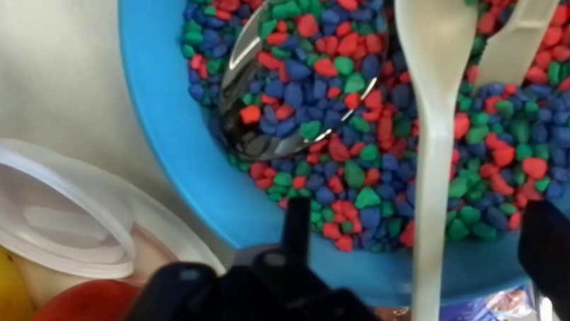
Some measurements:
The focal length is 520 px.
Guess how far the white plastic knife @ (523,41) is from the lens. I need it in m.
0.167 meters
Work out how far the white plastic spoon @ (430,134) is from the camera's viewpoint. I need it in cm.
16.7 centimeters
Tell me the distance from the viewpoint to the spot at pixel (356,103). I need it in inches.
7.2 inches
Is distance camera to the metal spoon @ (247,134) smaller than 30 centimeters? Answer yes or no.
Yes
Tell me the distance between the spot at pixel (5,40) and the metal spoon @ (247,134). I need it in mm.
141 millimeters
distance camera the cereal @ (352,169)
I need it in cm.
18.8 centimeters
